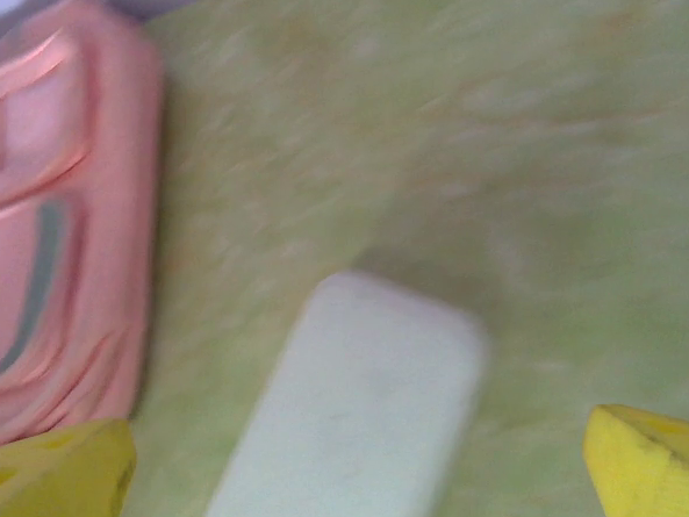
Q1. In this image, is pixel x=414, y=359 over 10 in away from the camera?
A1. nope

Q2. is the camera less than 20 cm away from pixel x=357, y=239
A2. nope

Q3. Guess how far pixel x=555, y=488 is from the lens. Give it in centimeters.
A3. 18.7 cm

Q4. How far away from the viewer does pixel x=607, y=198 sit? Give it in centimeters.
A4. 21.7 cm

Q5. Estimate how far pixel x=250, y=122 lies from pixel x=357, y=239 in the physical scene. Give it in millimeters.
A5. 131 mm

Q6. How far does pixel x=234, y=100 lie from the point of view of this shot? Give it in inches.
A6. 13.3 in

